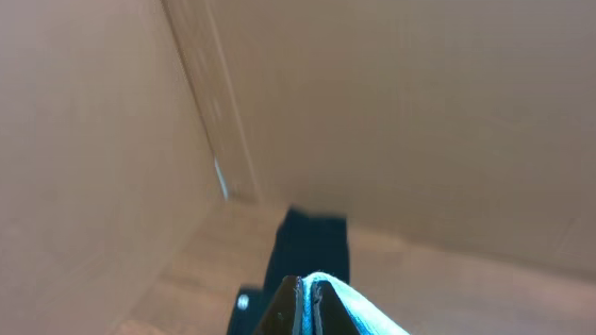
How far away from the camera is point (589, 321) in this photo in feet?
2.021

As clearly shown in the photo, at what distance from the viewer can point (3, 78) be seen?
17.87 inches

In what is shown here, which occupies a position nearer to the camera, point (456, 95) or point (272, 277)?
point (456, 95)

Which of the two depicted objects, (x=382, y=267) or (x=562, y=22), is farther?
(x=382, y=267)

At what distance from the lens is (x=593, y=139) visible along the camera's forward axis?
0.511 m

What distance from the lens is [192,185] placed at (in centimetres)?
84.4

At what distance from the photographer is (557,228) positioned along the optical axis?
0.633 meters

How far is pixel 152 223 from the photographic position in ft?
2.435

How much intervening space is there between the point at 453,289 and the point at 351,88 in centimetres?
45.9

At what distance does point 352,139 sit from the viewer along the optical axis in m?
0.683

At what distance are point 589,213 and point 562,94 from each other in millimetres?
251

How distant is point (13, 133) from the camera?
47.4 centimetres

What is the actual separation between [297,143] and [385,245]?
31.5cm

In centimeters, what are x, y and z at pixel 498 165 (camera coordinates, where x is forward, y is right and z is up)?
(59.8, 35.6, 0.4)

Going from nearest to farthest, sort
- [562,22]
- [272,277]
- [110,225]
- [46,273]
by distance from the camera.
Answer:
[562,22] → [46,273] → [110,225] → [272,277]

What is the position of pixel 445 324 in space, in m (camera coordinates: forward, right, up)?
(0.639, 0.280, -0.300)

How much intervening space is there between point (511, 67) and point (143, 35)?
0.618 meters

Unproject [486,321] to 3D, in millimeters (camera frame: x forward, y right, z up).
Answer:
(635, 359, -294)

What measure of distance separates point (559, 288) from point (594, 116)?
380 mm

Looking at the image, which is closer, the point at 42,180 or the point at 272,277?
the point at 42,180

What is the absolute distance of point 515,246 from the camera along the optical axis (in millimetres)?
697

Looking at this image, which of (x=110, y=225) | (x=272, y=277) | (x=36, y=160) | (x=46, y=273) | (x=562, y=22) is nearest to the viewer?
(x=562, y=22)

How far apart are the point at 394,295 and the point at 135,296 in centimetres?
54.0
